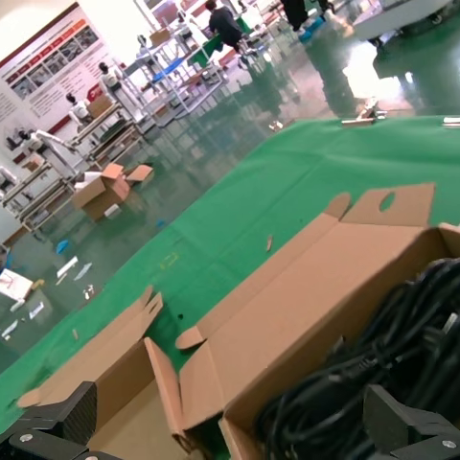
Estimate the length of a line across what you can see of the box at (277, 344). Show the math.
Physical size ~ 28.2 cm
Edge pixels: (177, 426), (426, 225)
Size in pixels = sqrt((426 - 177)**2 + (426 - 225)**2) = 320 px
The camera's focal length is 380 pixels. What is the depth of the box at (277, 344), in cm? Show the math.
Depth = focal length * physical size / size in pixels = 380 * 28.2 / 320 = 33.5 cm
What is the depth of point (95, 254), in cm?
377.7
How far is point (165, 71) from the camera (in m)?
6.44
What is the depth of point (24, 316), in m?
3.60
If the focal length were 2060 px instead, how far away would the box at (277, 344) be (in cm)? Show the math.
Depth = focal length * physical size / size in pixels = 2060 * 28.2 / 320 = 181.5 cm
